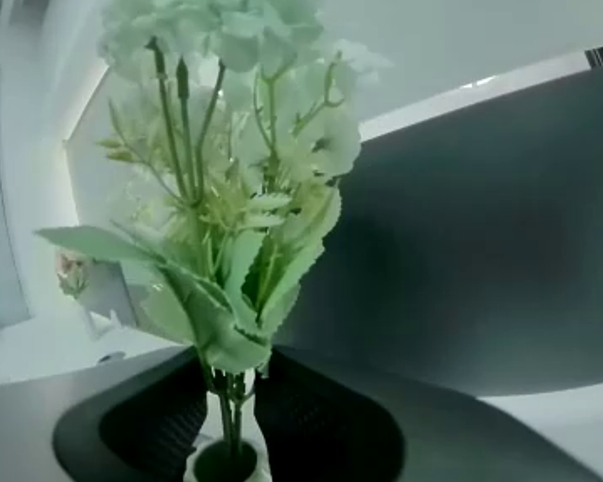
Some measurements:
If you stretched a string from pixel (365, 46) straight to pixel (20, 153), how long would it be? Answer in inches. 68.5in
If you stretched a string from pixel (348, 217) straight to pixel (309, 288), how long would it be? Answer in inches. 3.2in
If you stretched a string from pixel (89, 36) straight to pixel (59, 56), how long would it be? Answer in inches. 12.8in
